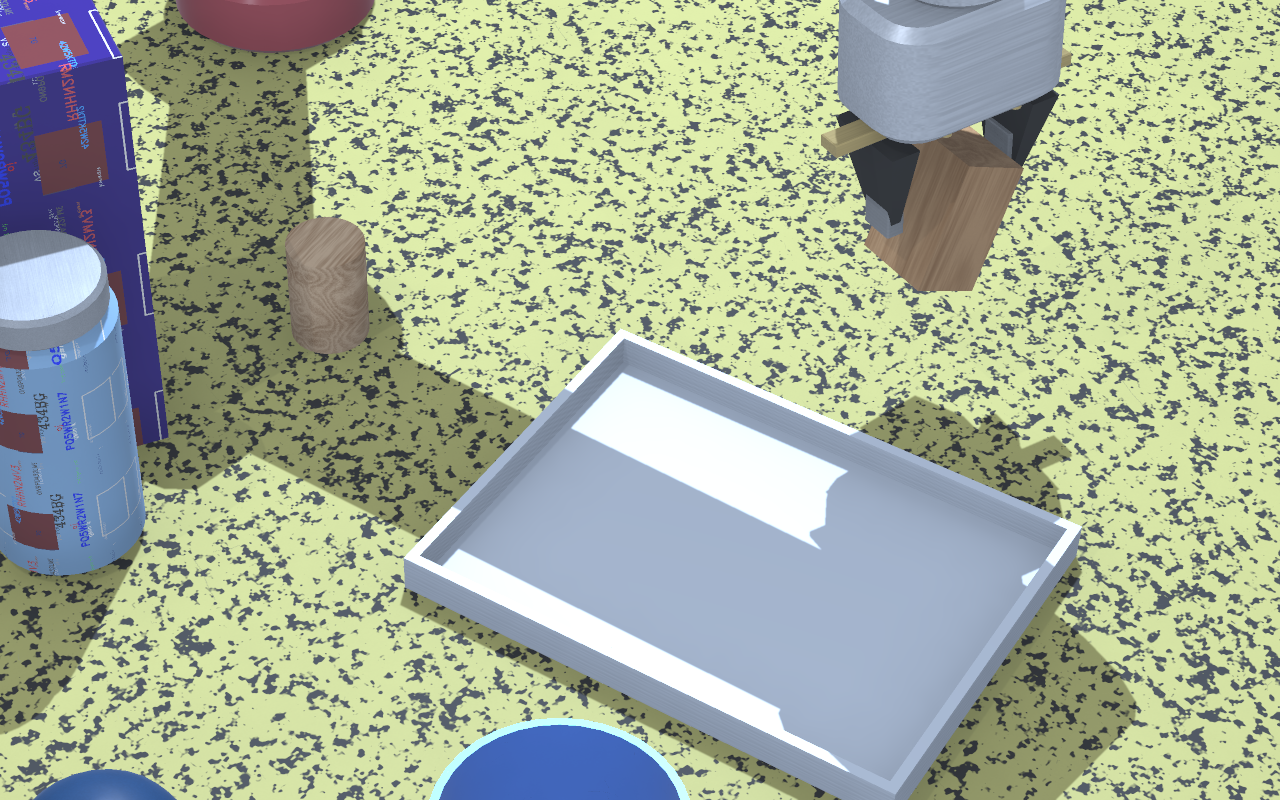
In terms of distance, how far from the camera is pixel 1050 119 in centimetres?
132.8

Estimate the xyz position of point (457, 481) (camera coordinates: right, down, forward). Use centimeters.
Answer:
(-7.5, 3.4, 113.4)

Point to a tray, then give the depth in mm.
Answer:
[748,568], 1099 mm

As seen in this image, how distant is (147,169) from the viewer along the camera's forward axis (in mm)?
1279

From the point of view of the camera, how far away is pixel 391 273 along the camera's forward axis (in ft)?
4.03

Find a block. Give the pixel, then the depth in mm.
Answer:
[950,213], 1102 mm

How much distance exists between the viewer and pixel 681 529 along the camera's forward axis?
111.4 centimetres

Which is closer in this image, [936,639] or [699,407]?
[936,639]

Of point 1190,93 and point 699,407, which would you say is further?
point 1190,93

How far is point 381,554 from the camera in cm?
110.3

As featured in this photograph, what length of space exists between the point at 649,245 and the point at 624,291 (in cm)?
3.4

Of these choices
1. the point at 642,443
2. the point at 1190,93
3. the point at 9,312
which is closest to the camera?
the point at 9,312

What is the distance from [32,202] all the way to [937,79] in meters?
0.35

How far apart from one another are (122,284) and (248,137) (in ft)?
0.75

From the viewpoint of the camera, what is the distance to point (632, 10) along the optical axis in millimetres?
1384

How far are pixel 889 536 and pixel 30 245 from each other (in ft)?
1.18

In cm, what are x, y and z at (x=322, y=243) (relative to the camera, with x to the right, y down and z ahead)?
(-13.5, -6.7, 116.8)

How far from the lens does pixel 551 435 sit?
114.9 centimetres

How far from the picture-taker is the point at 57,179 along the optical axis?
1037 millimetres
